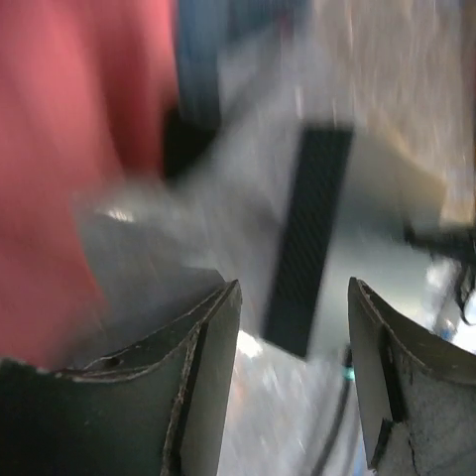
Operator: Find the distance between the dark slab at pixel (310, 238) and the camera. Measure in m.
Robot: Approximately 0.164 m.
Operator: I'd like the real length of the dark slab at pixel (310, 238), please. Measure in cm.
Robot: Approximately 9.9 cm.
